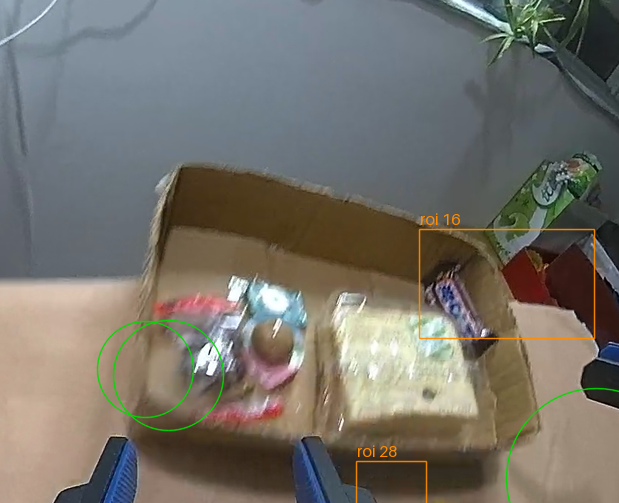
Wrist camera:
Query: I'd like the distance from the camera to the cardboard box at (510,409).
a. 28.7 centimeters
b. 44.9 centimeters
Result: a
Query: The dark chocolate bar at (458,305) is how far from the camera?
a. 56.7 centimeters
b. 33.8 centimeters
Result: b
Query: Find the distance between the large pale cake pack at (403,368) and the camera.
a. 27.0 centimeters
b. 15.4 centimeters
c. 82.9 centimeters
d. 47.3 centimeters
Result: a
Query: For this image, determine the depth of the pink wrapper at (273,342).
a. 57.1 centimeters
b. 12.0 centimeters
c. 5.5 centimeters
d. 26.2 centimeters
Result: d
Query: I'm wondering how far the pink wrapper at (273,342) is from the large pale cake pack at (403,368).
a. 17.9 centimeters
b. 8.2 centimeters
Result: b
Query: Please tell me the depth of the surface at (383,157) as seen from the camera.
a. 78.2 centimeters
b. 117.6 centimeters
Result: a
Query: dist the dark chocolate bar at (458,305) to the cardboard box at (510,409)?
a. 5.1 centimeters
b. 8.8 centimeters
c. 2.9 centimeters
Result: b
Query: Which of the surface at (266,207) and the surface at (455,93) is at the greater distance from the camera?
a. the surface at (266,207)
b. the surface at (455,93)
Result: b
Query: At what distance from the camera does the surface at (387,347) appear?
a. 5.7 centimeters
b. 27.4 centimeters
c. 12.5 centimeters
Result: b
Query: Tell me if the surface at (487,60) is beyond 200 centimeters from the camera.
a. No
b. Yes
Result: a
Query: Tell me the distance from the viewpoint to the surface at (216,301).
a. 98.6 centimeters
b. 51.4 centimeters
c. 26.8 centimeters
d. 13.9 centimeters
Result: c
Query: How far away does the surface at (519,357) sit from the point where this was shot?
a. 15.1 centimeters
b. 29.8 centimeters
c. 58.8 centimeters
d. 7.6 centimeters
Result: b
